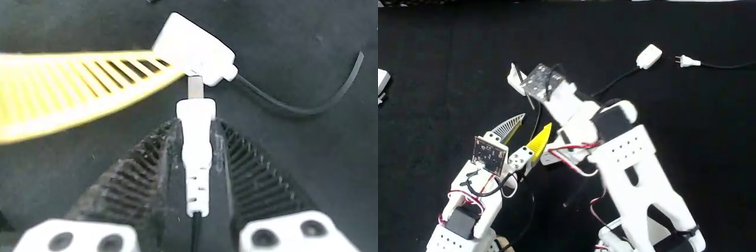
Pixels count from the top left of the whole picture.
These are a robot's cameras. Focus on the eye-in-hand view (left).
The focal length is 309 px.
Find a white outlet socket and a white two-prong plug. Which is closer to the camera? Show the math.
White outlet socket: pixel (197, 54), depth: about 20.6 cm
White two-prong plug: pixel (195, 159), depth: about 10.8 cm
Depths: 10.8 < 20.6
Answer: white two-prong plug
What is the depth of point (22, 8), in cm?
21.0
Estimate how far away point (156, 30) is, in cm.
22.0
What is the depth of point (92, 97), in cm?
9.2
